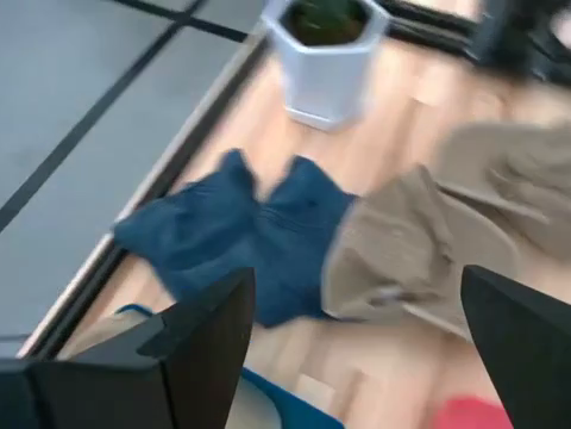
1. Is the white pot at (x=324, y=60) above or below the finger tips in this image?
above
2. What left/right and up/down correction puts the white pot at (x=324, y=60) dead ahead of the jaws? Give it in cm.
1.5 centimeters left, 7.5 centimeters up
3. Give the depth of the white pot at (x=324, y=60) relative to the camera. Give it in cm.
44.6 centimeters
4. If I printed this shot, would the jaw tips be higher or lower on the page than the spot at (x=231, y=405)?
higher
